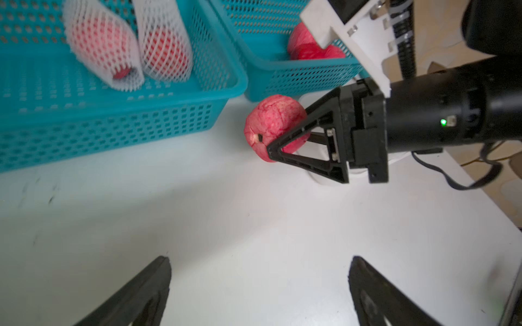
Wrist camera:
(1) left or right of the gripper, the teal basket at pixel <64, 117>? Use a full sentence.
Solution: From the hand's current position, the teal basket at pixel <64, 117> is to the left.
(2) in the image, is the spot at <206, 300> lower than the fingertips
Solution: Yes.
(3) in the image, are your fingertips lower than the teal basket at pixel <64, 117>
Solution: Yes.
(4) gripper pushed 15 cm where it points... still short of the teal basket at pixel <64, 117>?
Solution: no
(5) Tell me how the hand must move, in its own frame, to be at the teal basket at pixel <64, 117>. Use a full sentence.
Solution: The fingertips will meet the teal basket at pixel <64, 117> after a gripper-frame move of 16.2 cm left, 5.1 cm up and 8.8 cm forward.
